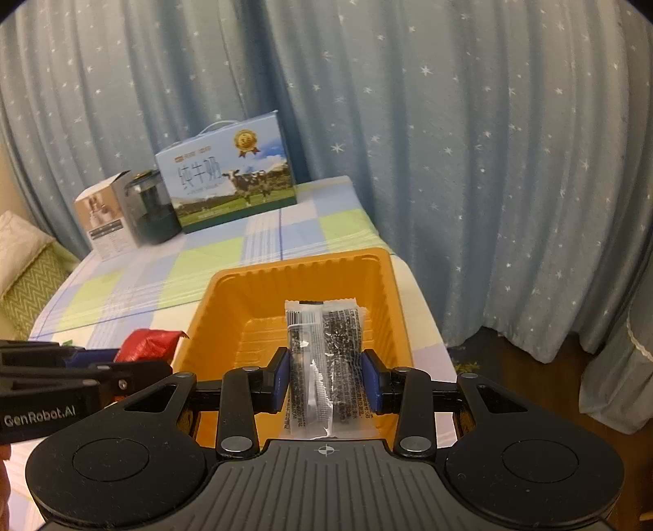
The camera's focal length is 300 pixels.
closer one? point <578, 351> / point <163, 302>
point <163, 302>
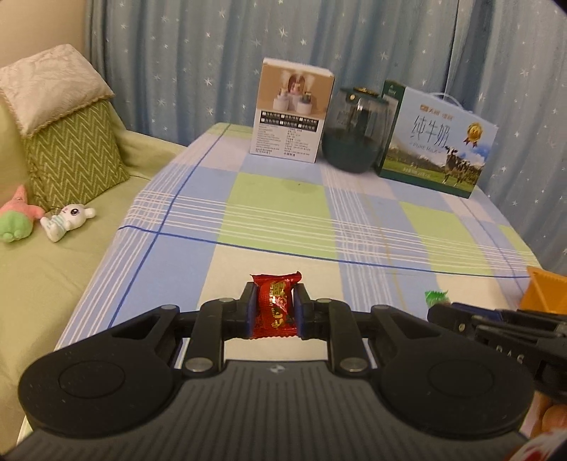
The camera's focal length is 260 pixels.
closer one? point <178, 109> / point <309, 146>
point <309, 146>
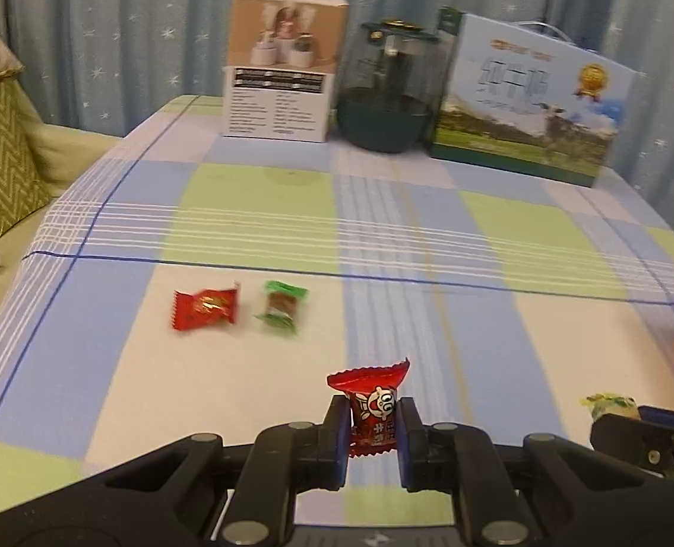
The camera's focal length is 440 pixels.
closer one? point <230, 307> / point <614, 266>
point <230, 307>
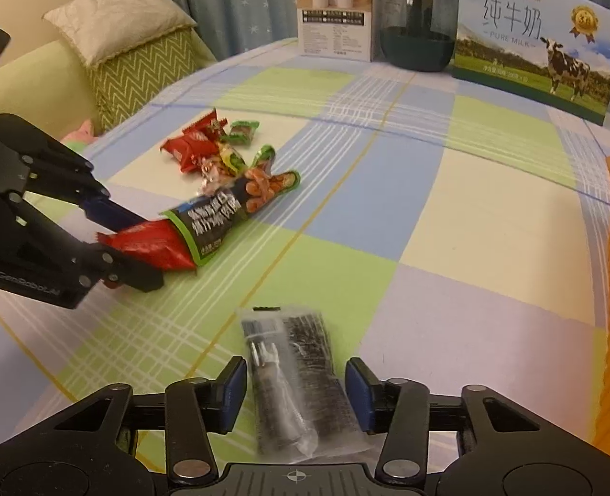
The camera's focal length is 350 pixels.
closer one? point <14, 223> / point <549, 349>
point <14, 223>
